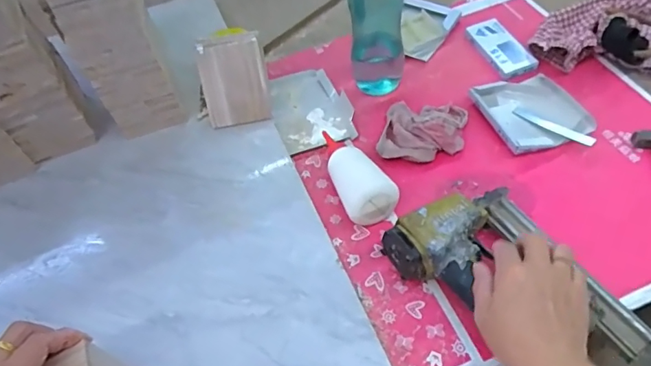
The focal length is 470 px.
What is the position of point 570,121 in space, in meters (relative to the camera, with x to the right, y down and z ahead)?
(0.334, -0.084, 0.639)

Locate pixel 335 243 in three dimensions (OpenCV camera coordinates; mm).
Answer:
(12, 72, 570)

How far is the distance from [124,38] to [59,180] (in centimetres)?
26.2

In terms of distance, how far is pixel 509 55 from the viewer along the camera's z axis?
0.72 m

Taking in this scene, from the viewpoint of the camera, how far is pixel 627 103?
660 millimetres

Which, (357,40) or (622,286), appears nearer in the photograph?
(622,286)

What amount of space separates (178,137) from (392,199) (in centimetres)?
33.0

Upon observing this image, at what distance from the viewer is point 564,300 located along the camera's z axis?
1.301ft

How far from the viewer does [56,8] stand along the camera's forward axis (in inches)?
20.58

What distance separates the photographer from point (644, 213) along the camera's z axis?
1.818 ft

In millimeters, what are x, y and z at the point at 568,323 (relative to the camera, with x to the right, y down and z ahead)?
(198, 114, 385)

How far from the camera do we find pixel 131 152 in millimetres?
673

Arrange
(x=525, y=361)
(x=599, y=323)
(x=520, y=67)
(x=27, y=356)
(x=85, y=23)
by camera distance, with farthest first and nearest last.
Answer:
(x=520, y=67), (x=85, y=23), (x=599, y=323), (x=525, y=361), (x=27, y=356)

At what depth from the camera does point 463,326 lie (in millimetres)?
499

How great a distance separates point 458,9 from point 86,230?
0.67m

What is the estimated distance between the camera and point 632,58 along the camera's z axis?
678 mm

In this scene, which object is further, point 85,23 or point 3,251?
point 3,251

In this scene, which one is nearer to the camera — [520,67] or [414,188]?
[414,188]

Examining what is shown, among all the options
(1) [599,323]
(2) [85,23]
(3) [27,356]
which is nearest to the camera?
(3) [27,356]

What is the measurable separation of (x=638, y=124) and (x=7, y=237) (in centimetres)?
92.4

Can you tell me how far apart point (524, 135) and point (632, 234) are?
6.79 inches

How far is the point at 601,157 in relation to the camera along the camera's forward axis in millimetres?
611

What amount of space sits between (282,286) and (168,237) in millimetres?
168
